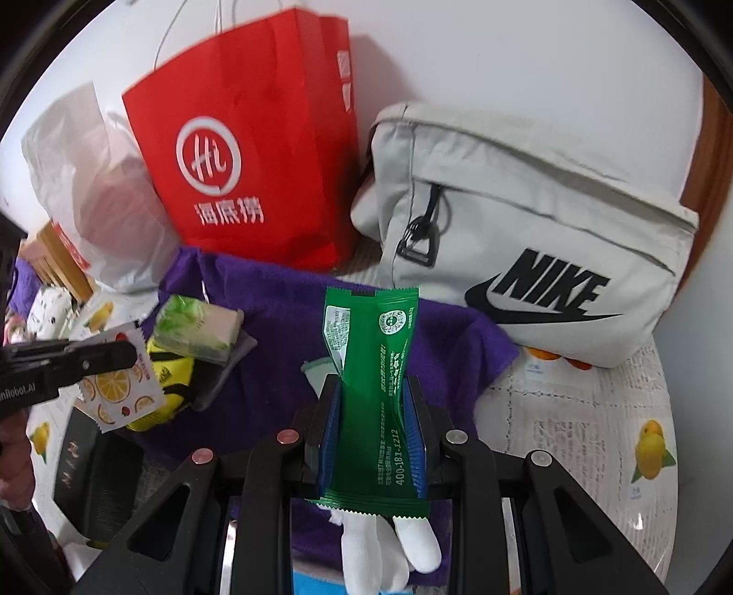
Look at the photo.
the surface at (232,457) depth estimate: 2.8 inches
the surface at (567,143) distance from viewpoint: 6.5 inches
the surface at (346,249) camera range: 11.8 inches
depth at the surface at (596,376): 8.3 inches
